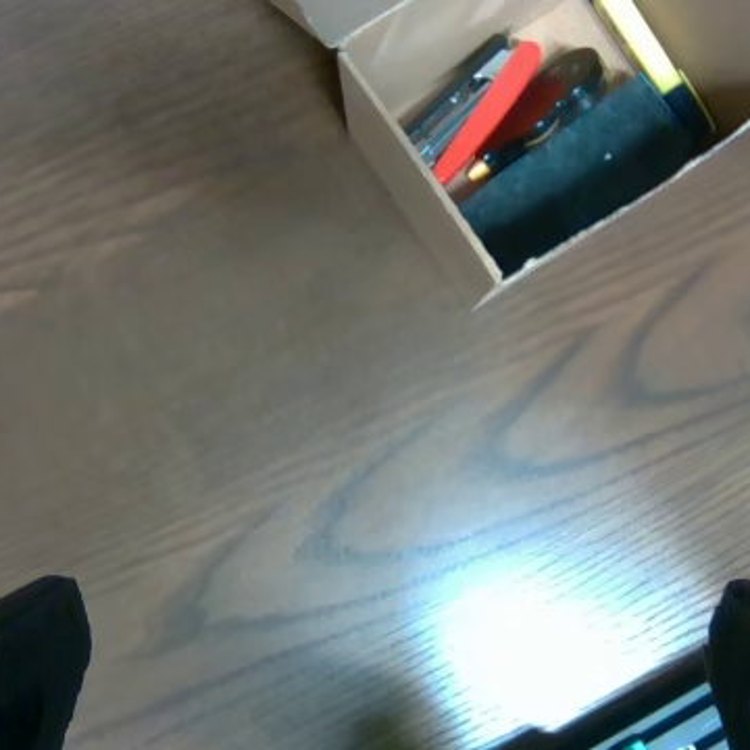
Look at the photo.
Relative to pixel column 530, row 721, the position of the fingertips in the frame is higher.
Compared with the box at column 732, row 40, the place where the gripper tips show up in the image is lower.
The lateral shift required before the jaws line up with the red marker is 7.4 centimeters right.
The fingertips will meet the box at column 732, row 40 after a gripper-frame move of 17.5 centimeters right, 7.5 centimeters up and 31.6 centimeters forward.
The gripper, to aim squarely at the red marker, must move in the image up.
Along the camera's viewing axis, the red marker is 39.5 centimeters out.
